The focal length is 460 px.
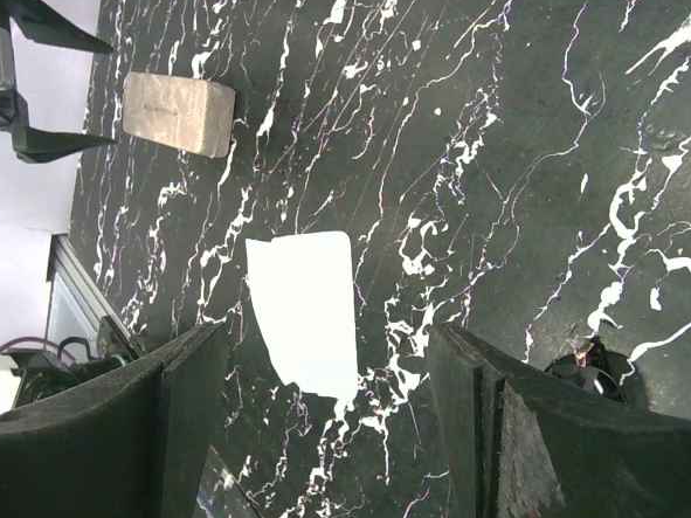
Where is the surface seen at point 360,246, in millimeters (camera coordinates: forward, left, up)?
(351, -11, 10)

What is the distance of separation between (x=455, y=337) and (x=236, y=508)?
46.4cm

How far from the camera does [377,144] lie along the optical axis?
13.20 inches

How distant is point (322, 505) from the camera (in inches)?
15.60

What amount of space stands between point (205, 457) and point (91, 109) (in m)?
0.681

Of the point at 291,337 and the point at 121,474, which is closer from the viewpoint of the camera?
the point at 121,474

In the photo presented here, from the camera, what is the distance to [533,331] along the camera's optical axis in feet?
0.891

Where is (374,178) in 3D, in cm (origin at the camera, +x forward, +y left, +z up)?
(33.9, -2.1, 5.9)

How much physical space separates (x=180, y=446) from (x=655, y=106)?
10.09 inches

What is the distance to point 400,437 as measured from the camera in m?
0.338

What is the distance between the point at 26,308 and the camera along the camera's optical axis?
79.8cm

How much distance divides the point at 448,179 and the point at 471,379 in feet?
0.719

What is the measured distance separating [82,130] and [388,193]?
57.5cm

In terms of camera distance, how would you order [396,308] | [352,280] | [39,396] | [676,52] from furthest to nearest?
1. [39,396]
2. [352,280]
3. [396,308]
4. [676,52]

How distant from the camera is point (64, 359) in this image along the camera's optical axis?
77.8 cm

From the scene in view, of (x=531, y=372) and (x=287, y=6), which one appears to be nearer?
(x=531, y=372)

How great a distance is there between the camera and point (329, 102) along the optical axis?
1.188 feet

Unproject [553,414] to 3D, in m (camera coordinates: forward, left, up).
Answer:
(0.068, -0.031, -0.023)

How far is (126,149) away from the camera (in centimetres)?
58.3

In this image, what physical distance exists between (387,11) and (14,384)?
0.529 m

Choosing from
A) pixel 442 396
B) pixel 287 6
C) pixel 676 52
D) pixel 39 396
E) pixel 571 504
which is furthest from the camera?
pixel 39 396

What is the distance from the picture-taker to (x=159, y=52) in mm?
517

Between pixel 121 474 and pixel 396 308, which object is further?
pixel 396 308
